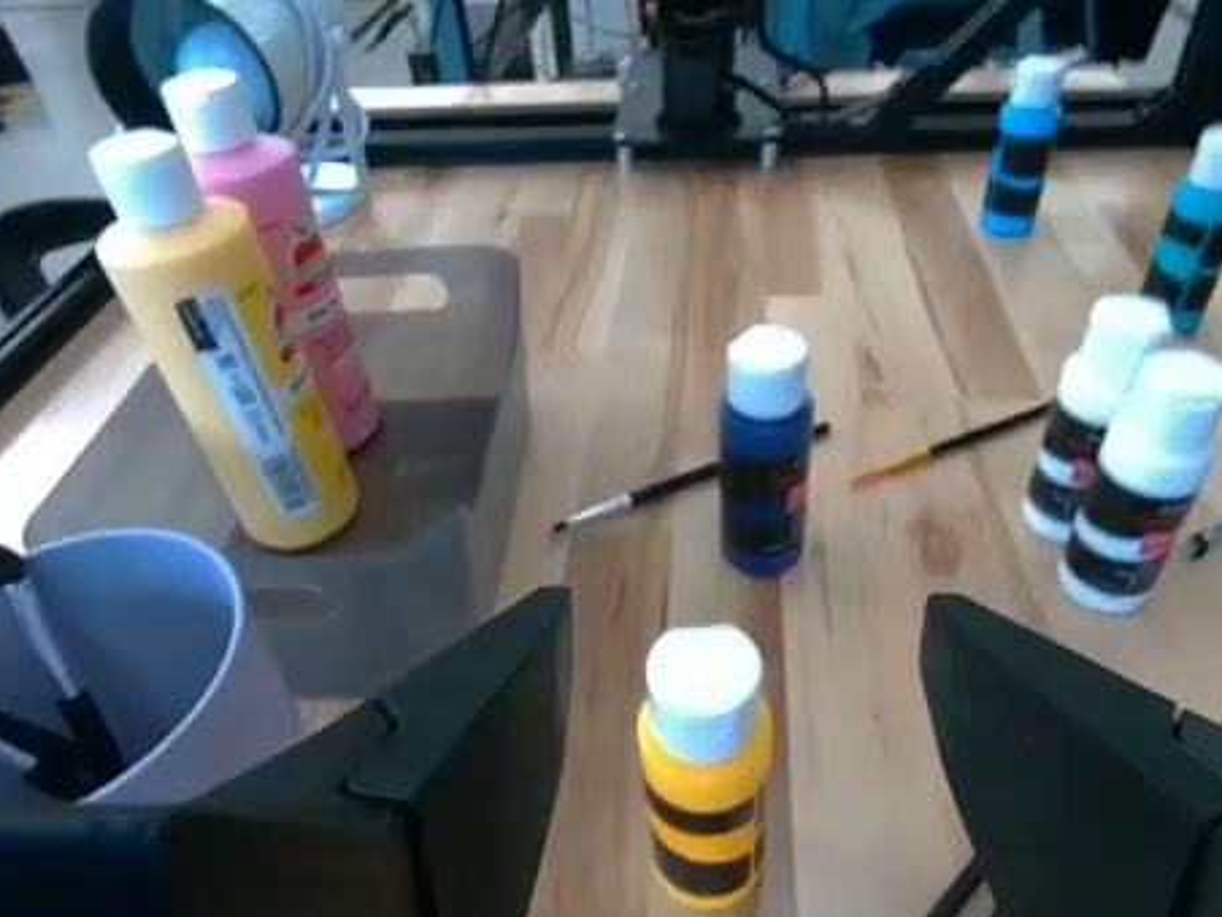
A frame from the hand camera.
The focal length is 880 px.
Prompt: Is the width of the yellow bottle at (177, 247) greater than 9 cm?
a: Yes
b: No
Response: b

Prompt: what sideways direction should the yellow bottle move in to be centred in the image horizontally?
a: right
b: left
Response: a

